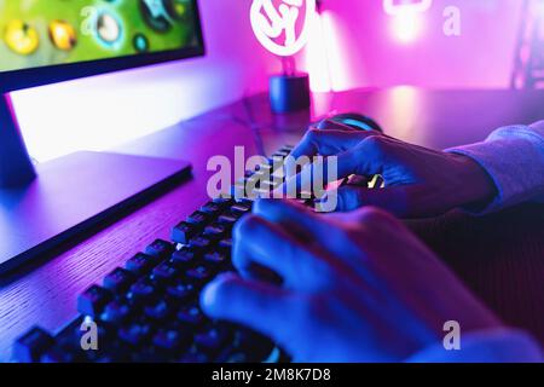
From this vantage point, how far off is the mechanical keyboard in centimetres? 44.5
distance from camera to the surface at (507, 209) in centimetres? 64.3
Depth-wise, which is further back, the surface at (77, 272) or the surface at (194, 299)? surface at (77, 272)
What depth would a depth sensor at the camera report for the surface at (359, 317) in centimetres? 39.0
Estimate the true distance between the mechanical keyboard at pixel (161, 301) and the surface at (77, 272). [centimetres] 15.2
